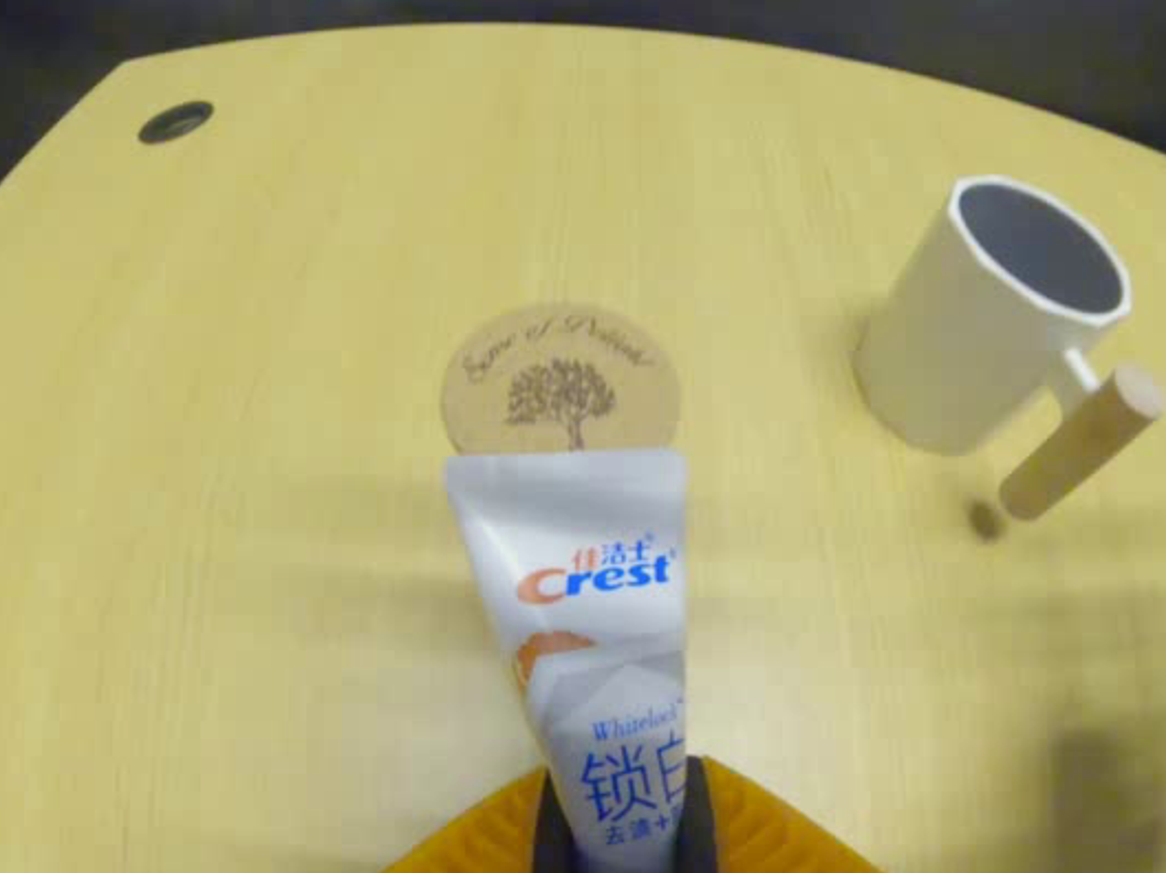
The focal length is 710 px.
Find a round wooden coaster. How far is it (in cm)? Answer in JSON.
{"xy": [510, 402], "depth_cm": 28.2}
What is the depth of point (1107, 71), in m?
0.54
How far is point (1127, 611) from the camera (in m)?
0.26
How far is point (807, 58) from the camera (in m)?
0.51
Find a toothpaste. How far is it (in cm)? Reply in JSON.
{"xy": [569, 519], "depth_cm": 9.9}
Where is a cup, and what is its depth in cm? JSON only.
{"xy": [1010, 298], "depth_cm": 20.6}
